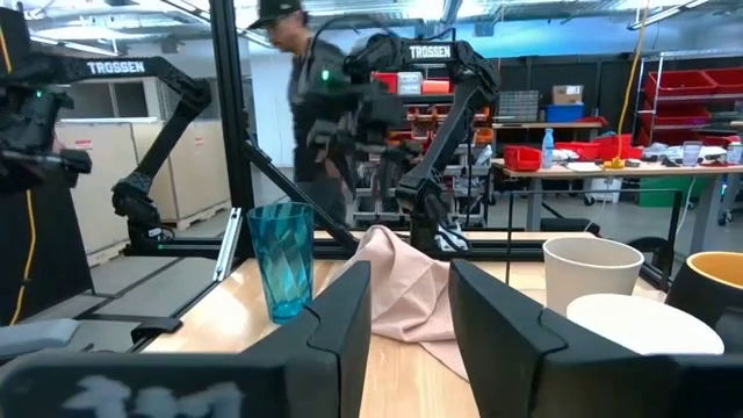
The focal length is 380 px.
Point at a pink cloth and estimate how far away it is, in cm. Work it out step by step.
Pixel: (411, 314)
Edge pixels: (393, 338), (438, 261)
Span in the image = √((438 − 393)² + (338 − 261)²) = 89 px
Physical span ≈ 12.5 cm
Depth = focal length × physical span ÷ span in the image = 380 × 12.5 ÷ 89 = 53.4 cm
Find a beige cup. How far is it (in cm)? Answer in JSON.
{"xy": [610, 271], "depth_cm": 30.3}
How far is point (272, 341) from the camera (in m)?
0.061
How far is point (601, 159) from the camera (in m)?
2.281
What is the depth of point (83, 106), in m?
3.366
